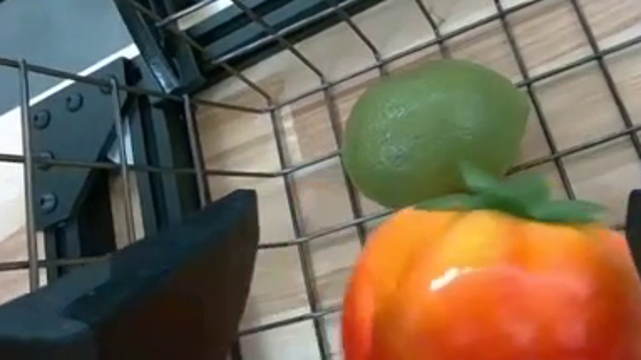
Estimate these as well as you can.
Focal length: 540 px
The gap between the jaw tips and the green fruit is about two inches.
